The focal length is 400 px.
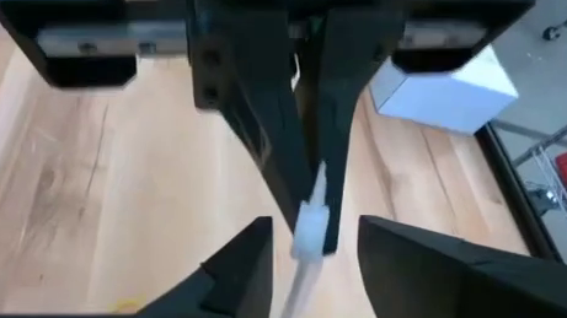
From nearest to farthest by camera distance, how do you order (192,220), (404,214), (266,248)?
(266,248) < (192,220) < (404,214)

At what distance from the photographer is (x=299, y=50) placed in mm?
154

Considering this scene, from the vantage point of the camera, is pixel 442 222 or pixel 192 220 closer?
pixel 192 220

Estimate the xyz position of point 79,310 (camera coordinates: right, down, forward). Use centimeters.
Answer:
(-12.6, 9.3, 24.0)

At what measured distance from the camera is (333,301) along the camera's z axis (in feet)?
1.035

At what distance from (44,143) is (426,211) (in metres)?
0.358

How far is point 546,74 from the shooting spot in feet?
9.448

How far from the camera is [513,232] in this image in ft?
1.513

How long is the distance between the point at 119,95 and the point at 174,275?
16.7 cm

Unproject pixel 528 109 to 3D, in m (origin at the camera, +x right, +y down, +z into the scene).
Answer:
(1.486, -0.298, 2.432)

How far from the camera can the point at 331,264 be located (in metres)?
0.335

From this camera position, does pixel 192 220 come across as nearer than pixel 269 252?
No

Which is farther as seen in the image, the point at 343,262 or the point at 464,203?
the point at 464,203

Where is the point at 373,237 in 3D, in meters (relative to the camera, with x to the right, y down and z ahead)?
(0.021, 0.019, 0.095)

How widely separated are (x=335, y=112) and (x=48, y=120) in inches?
10.33

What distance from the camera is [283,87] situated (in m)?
0.128

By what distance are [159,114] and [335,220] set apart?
0.264 metres

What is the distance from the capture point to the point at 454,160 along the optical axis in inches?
19.44

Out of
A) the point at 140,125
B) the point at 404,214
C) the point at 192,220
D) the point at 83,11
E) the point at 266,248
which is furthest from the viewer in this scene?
the point at 404,214

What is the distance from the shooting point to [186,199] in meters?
0.313

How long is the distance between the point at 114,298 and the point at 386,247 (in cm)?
22.2

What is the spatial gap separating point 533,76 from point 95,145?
3.127m

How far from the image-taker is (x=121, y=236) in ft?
0.905
